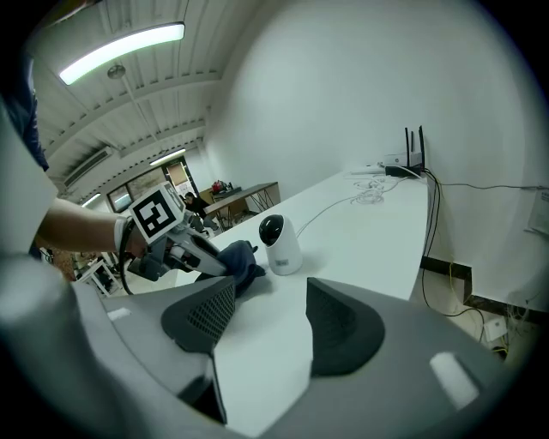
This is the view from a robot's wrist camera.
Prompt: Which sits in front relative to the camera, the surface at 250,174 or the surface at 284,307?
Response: the surface at 284,307

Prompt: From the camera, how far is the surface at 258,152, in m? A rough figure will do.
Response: approximately 1.7 m

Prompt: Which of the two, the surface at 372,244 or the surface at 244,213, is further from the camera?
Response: the surface at 244,213

